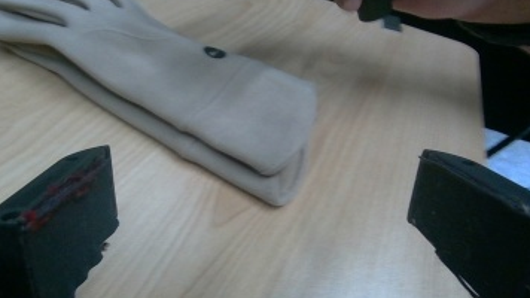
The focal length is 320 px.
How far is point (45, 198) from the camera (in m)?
0.067
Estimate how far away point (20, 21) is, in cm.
21.7
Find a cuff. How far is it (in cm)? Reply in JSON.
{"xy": [267, 157], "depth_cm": 16.5}
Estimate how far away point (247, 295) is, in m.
0.131
